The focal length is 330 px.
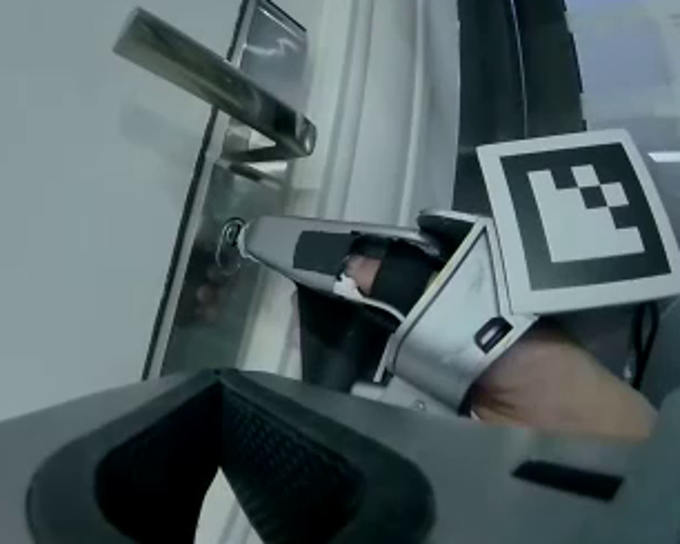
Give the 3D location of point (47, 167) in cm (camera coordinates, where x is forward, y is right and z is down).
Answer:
(12.1, -14.6, -5.1)

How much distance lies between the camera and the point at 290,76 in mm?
243

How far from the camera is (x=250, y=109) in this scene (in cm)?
15.6

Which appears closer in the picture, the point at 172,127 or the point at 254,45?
the point at 172,127

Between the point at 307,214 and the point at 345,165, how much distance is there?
5.4 centimetres

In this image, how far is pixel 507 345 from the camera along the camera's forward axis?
11.3cm

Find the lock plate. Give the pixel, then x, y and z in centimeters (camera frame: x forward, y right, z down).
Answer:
(218, 229), at (20.9, -7.8, -2.7)

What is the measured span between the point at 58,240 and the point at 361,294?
156 millimetres

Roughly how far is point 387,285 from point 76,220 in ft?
0.526

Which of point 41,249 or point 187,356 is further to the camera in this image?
point 187,356

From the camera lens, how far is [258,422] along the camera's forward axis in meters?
0.089

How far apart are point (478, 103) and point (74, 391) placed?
63.2 cm

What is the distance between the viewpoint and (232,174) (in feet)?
0.684

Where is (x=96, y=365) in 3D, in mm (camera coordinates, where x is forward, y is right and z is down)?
(164, -138, 63)

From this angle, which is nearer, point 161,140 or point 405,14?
point 161,140

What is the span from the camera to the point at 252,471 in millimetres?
94

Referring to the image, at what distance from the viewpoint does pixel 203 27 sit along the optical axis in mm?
178

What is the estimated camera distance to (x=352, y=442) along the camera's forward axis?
8.0 centimetres
